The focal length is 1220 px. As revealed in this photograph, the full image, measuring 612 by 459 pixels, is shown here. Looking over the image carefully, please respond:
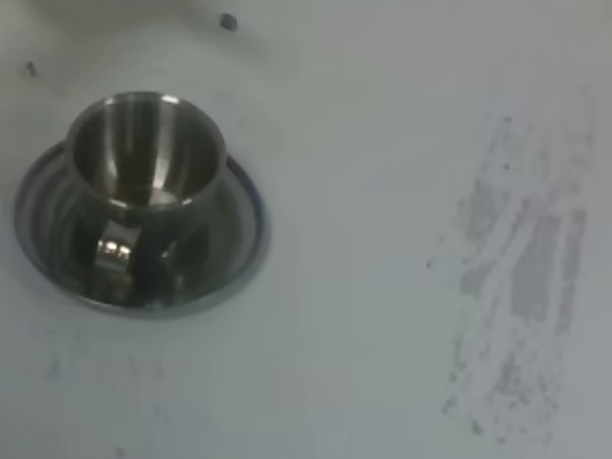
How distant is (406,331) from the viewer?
0.46m

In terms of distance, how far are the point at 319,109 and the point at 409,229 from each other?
0.242ft

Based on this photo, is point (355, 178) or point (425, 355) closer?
point (425, 355)

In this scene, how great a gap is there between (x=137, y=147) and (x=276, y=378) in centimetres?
10.3

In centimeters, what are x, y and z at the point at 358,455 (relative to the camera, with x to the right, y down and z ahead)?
(1.8, 7.7, 41.9)

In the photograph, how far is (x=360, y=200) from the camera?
50.0 cm

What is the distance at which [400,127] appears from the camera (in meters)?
0.53

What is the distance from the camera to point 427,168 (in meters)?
0.52

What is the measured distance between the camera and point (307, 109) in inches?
20.95

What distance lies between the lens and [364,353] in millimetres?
448

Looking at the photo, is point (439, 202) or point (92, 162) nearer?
point (92, 162)

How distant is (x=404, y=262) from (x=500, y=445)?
85 millimetres

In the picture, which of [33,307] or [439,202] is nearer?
[33,307]

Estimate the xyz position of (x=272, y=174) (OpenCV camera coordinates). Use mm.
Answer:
(-14, -22, 503)

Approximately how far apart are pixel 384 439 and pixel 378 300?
0.06m

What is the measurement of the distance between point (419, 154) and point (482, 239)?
0.05 metres

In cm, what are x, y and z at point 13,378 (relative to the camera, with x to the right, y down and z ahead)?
(-10.1, 5.2, 41.7)

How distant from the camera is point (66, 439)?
404mm

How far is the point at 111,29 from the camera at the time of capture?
0.55 m

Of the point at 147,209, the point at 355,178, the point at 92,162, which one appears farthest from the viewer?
the point at 355,178

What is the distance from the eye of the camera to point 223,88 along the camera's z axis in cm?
53.3

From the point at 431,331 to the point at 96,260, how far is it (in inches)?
4.97

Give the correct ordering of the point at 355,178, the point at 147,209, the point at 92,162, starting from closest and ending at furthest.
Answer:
1. the point at 147,209
2. the point at 92,162
3. the point at 355,178
